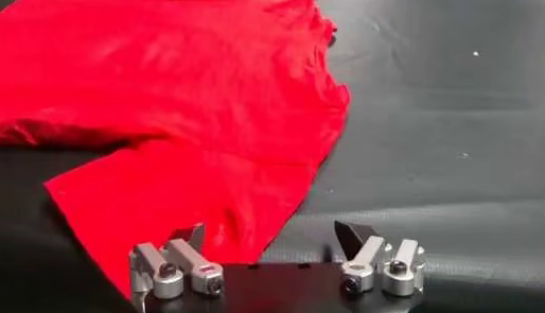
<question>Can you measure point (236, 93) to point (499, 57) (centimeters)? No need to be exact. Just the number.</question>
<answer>34</answer>
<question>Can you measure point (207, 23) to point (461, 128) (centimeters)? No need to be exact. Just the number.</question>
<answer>32</answer>
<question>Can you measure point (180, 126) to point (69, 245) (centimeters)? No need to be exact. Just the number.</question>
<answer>12</answer>
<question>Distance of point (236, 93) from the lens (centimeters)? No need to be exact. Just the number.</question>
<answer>34</answer>
